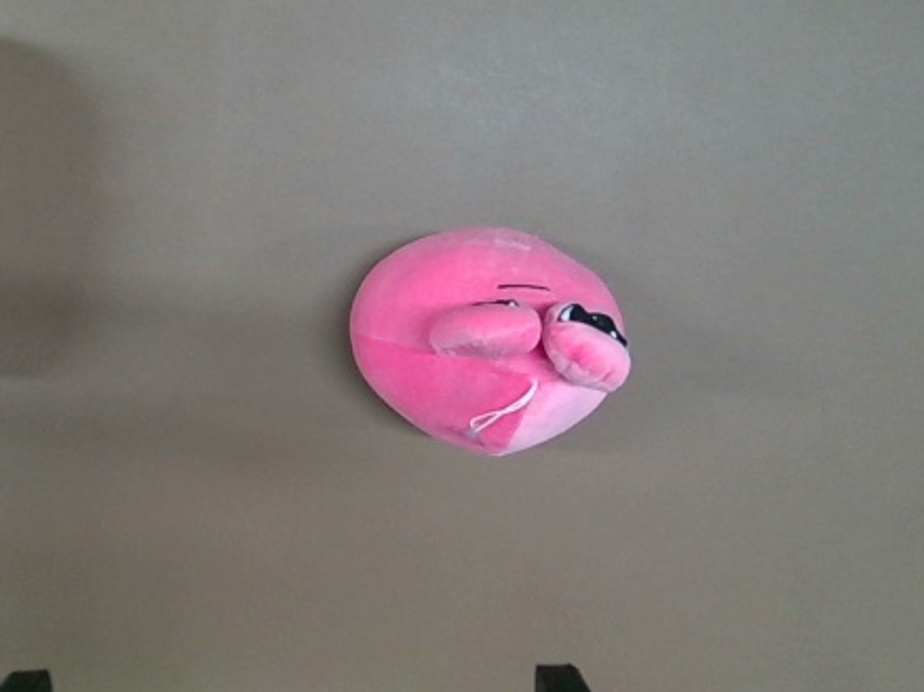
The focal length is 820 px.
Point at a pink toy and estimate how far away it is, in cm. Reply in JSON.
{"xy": [486, 338], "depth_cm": 45.0}
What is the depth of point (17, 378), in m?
0.662
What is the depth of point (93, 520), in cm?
68.9
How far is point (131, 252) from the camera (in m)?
0.633
